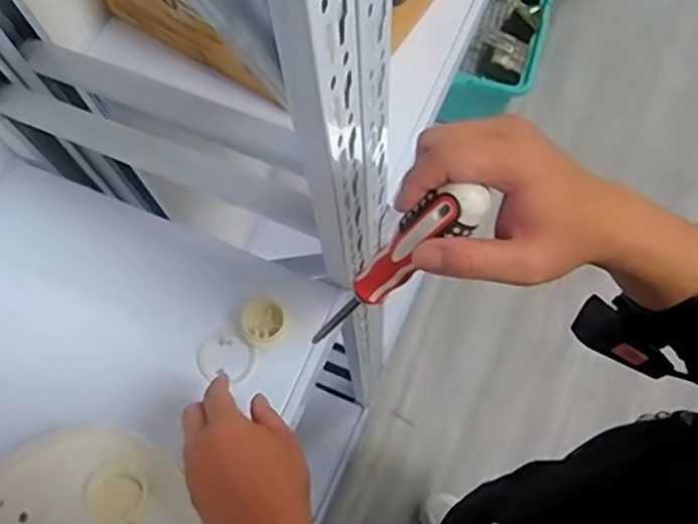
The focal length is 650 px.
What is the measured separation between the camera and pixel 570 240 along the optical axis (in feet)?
1.151

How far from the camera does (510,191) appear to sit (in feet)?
1.141

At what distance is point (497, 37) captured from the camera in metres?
1.474

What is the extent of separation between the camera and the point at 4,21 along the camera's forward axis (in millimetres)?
630

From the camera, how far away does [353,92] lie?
1.338 ft

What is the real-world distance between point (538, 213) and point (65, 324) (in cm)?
55.9

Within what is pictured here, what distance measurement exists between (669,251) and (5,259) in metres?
0.651

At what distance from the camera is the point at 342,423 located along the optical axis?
1492mm

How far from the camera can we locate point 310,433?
4.756ft

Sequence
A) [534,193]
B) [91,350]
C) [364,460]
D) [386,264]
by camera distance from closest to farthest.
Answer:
1. [534,193]
2. [386,264]
3. [91,350]
4. [364,460]

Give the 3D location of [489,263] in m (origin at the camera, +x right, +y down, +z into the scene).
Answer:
(0.076, 0.001, 0.352)

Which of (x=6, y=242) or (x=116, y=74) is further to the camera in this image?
(x=6, y=242)

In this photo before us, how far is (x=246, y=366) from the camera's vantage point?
637 mm

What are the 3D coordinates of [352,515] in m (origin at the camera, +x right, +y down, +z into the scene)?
(0.007, 0.576, 1.472)

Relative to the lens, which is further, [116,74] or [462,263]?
[116,74]

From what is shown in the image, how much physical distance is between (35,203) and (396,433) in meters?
1.055

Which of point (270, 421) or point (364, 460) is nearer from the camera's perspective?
point (270, 421)

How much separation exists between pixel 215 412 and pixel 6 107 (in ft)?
1.289

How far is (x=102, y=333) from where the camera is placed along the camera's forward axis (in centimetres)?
71.2

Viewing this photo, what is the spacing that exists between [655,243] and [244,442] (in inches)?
12.26

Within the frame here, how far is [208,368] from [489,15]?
1.231 meters

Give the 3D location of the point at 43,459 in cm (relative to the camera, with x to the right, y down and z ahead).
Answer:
(-27.4, 17.7, 58.4)

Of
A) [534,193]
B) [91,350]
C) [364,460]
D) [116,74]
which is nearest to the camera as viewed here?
[534,193]
